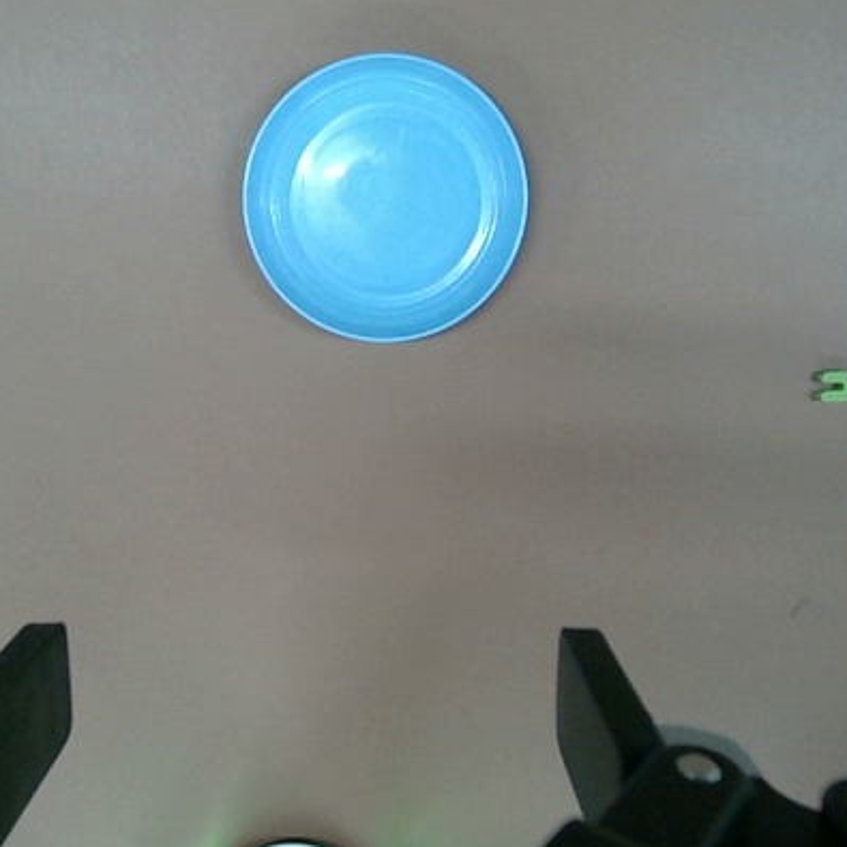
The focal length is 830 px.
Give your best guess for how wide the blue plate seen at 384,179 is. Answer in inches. 7.8 inches
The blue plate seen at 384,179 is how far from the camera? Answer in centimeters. 59.8 centimeters
